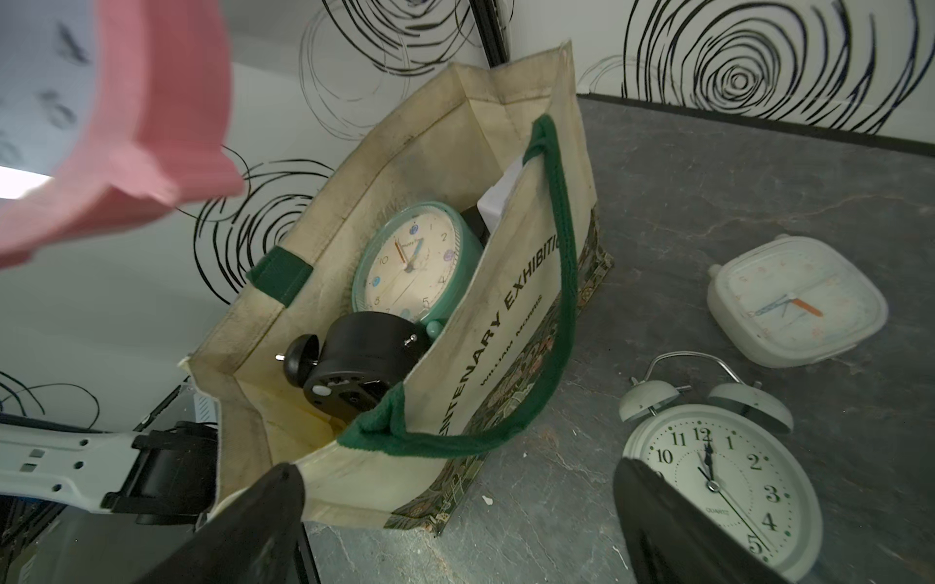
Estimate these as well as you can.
If the white twin-bell clock near (723,475) slid sideways at a constant speed, which way, left or right, would get it out of the photo sooner? -> Right.
If every pixel's x is replaced by the image width minus x, which side of the teal clock near (415,258) does the white twin-bell clock near (723,475) land on, right or left? -> Left.
Scanning the photo from the right edge inward, does the teal clock near (415,258) show up earlier than the white square clock near (794,303)? -> No.
